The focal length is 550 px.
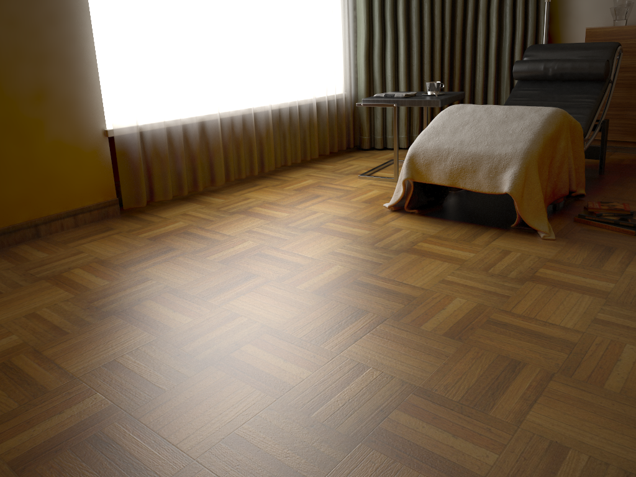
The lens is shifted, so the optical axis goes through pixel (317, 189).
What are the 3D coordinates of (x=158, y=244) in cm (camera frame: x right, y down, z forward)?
(-74, 26, 255)

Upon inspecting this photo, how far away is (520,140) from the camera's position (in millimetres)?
2483

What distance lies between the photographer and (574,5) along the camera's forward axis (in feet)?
14.5

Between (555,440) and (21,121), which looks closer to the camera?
(555,440)

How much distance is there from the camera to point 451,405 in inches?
52.6

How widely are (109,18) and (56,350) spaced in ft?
5.78

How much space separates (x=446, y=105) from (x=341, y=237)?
2.36m

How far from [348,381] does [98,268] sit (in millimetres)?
1317

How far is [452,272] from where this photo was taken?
6.88ft

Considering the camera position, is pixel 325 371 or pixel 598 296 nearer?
pixel 325 371

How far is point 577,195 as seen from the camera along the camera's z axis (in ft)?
9.71

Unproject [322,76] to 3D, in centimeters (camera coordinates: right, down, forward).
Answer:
(3, -84, 409)

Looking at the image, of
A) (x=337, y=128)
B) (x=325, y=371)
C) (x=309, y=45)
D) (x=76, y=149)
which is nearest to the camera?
(x=325, y=371)

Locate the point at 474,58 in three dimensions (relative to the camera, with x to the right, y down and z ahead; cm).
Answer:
(129, -108, 451)

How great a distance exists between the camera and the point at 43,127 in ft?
8.74

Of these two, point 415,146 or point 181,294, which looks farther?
point 415,146

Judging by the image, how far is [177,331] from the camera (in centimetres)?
175

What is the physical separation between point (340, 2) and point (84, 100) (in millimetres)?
2105

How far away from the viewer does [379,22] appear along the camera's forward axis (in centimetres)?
423

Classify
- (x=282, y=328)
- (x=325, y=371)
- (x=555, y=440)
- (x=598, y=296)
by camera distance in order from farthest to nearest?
(x=598, y=296) > (x=282, y=328) > (x=325, y=371) > (x=555, y=440)

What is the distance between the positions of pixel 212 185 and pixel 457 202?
148 centimetres

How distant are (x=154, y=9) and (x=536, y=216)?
7.27 feet

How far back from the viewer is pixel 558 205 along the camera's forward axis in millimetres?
2770
